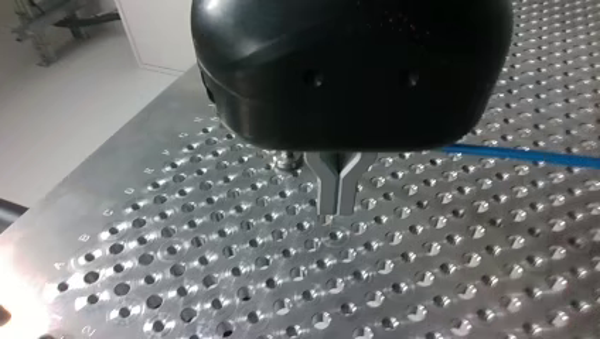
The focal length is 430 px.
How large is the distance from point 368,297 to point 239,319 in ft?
0.206

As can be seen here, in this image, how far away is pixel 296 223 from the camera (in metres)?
0.245

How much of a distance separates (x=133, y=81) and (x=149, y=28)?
0.718 ft

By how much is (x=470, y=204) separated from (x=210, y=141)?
0.176 metres

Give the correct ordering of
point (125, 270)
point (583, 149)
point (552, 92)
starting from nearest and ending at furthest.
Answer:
point (125, 270) → point (583, 149) → point (552, 92)

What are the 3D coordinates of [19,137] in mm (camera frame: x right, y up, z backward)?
(-963, 139, -1460)

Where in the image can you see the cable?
[522, 153]

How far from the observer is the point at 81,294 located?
0.712 feet

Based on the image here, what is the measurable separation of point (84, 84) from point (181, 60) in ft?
1.330

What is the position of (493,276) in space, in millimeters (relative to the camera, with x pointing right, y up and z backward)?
(95, -49, -216)

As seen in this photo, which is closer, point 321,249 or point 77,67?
point 321,249

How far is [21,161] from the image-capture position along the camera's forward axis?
53.87 inches

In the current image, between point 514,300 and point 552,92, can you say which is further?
point 552,92

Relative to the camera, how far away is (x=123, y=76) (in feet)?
5.547

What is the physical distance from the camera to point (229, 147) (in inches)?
11.63

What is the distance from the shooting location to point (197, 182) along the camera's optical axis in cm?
27.2

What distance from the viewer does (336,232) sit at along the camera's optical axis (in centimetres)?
24.0

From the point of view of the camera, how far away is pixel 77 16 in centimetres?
184.3
